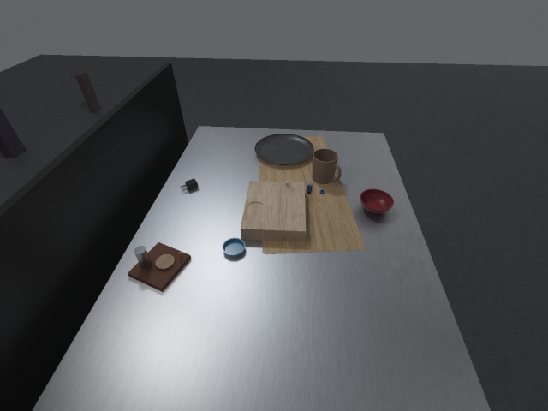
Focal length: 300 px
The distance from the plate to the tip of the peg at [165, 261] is 0.007 m.
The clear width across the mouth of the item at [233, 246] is 0.050 m.
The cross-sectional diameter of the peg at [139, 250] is 0.025 m.
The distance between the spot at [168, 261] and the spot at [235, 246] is 0.158 m.
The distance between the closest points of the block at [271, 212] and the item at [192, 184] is 0.159 m.
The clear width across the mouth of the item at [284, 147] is 0.205 m.
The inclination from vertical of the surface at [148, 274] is 90 deg.
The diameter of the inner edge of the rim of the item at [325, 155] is 0.071 m.
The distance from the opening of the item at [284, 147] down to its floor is 0.011 m.
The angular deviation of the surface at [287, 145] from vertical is 90 deg.
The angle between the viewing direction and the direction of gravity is 49 deg.
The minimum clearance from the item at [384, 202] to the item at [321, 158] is 0.081 m.
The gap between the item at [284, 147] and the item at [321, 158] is 0.057 m.
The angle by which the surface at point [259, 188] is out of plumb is 90 deg.
